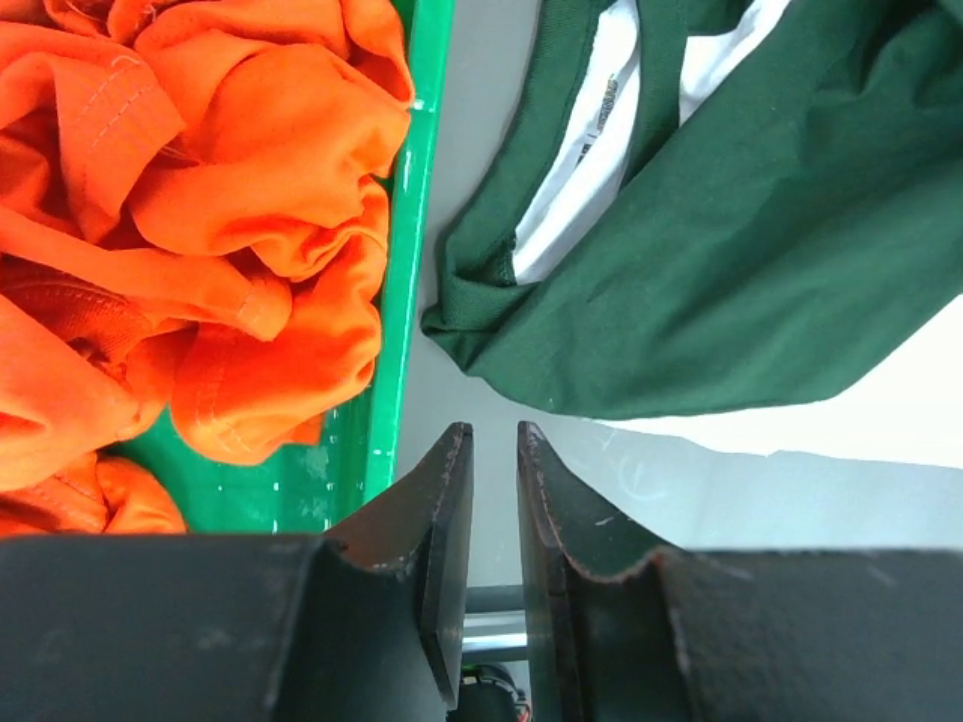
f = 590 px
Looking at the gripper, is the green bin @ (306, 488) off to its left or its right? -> left
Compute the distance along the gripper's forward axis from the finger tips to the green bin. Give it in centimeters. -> about 5.6 cm
